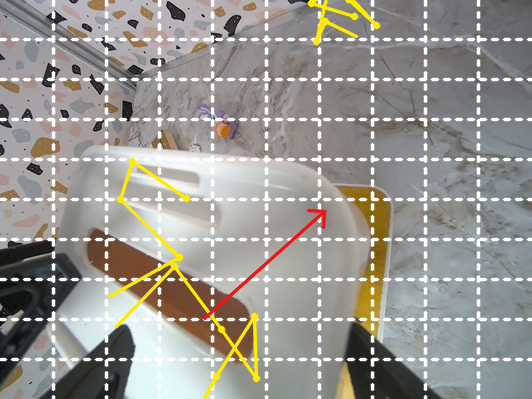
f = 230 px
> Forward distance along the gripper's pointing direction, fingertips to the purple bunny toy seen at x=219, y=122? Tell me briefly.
Around 15.1 inches to go.
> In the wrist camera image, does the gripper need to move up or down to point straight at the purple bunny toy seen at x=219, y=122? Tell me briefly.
The answer is up.
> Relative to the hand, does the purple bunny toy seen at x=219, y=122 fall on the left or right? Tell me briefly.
I'm going with left.
